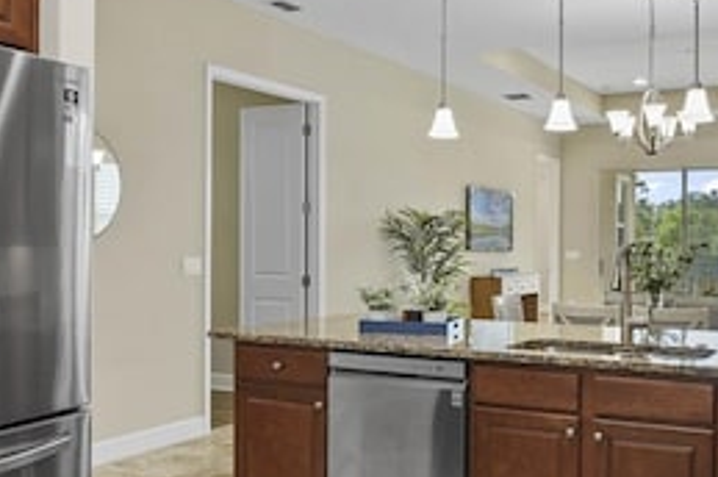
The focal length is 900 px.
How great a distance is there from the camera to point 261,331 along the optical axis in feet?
12.2

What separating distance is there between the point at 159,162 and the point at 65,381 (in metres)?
3.34

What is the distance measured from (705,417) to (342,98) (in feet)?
16.0

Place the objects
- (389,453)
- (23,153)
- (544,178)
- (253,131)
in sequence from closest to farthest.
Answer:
(23,153) → (389,453) → (253,131) → (544,178)

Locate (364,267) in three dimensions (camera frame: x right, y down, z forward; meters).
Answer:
(0.07, 0.23, 7.32)

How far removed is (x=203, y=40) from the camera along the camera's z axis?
580 cm

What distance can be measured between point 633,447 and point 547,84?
653 centimetres

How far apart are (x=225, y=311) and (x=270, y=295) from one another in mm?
709

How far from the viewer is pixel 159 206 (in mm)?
5451

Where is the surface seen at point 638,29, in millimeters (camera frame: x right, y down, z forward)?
(2189, -1631, 6805)

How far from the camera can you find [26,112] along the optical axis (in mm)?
2133

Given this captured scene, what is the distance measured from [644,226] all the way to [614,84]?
2.11m

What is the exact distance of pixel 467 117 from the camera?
902 centimetres

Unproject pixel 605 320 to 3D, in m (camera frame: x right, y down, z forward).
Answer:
(1.49, 0.49, 5.28)

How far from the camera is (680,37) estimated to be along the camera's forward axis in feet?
23.1

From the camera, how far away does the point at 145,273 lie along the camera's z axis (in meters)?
5.37

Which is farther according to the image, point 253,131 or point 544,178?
point 544,178

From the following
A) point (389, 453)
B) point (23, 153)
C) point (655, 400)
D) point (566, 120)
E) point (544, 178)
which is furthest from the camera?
point (544, 178)

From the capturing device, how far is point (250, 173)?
718cm

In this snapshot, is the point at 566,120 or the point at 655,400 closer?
the point at 655,400

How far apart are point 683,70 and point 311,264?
4307mm

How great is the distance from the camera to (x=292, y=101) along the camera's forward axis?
6.92 meters
